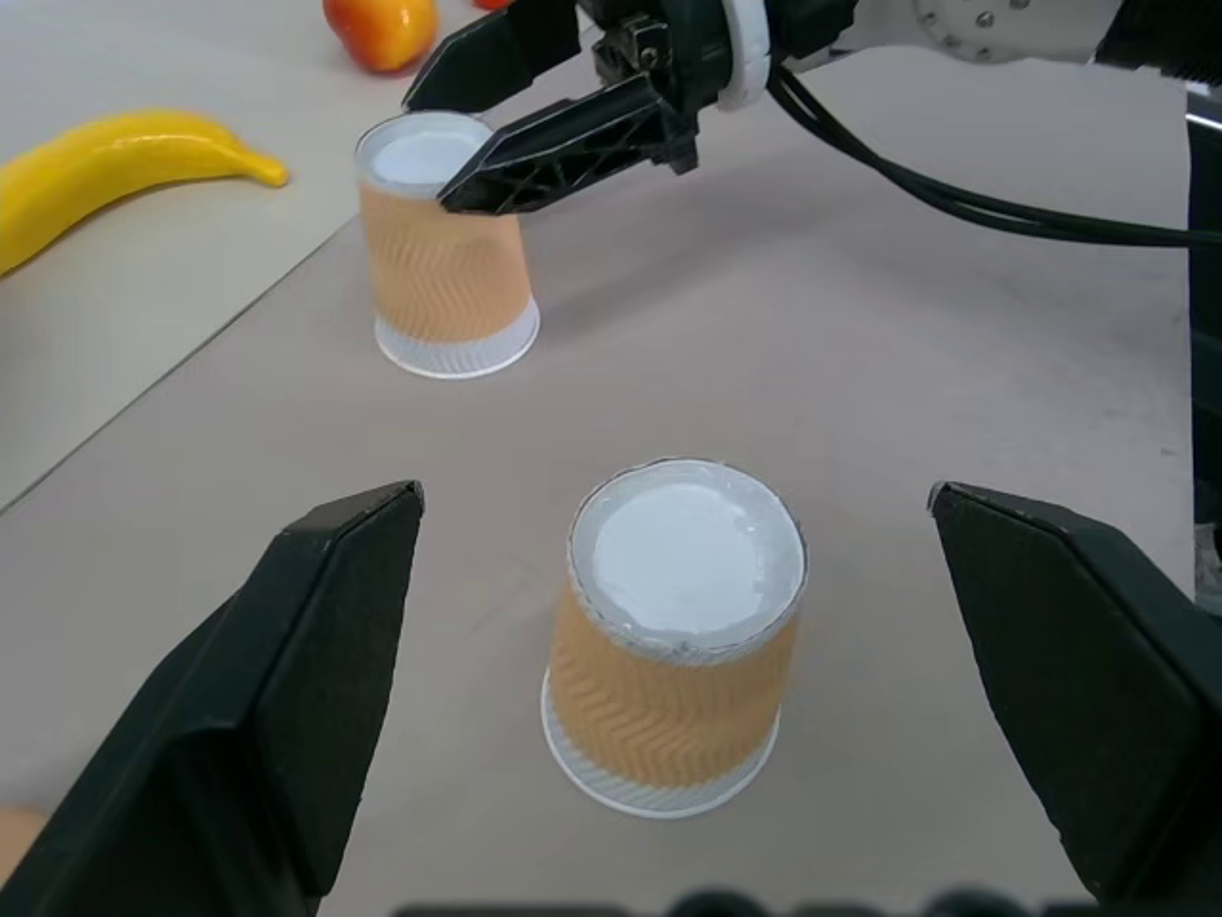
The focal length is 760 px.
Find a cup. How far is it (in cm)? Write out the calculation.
Pixel: (447, 272)
Edge pixels: (409, 113), (469, 378)
Size in pixels = sqrt((469 - 409)**2 + (378 - 113)**2) = 272 px
Actual size ~ 10.3 cm
Depth = focal length * actual size / size in pixels = 760 * 10.3 / 272 = 28.8 cm
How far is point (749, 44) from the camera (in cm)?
24.9
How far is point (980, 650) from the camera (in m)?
0.088
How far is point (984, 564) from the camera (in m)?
0.086
